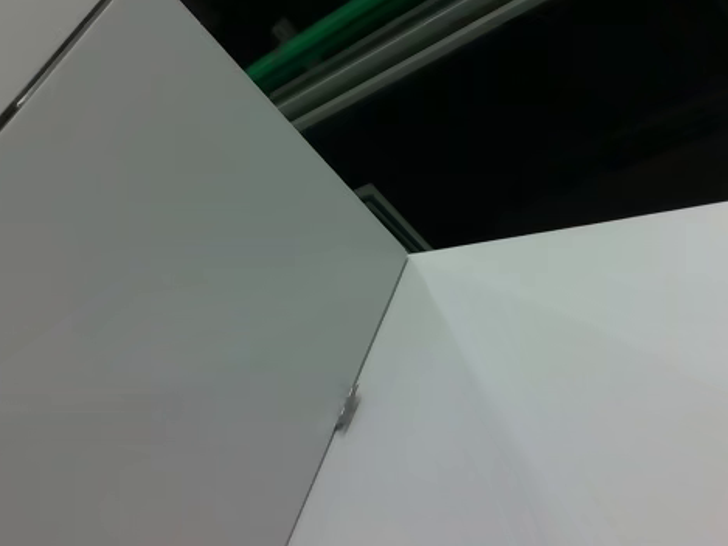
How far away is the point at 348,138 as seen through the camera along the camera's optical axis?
295.6 cm

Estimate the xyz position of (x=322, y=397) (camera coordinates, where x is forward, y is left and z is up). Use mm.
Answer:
(911, 41, -121)

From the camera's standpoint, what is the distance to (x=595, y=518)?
2.303 feet

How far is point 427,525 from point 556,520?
0.116 metres

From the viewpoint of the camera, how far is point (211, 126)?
84.9 centimetres

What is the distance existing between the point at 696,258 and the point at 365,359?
341 millimetres

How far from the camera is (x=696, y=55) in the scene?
2.392m

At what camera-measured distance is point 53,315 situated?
70.4cm

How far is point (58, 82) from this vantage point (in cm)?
74.0

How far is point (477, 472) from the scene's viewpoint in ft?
2.597

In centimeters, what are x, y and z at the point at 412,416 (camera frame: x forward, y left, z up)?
(87.8, -4.5, -13.4)

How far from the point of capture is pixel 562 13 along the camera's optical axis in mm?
2462

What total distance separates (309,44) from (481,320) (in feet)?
5.868

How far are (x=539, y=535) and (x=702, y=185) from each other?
1982mm

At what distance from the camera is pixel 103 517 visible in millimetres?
708

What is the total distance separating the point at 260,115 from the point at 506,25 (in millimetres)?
1466

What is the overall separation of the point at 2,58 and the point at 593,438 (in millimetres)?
541

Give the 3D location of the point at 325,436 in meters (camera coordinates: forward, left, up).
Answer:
(0.909, 0.037, -0.158)

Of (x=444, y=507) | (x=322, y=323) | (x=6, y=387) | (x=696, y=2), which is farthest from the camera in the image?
(x=696, y=2)

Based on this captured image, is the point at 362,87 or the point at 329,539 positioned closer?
the point at 329,539

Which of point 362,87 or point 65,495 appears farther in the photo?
point 362,87

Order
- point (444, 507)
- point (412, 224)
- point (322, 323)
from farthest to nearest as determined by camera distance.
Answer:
1. point (412, 224)
2. point (322, 323)
3. point (444, 507)

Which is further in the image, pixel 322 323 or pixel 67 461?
pixel 322 323
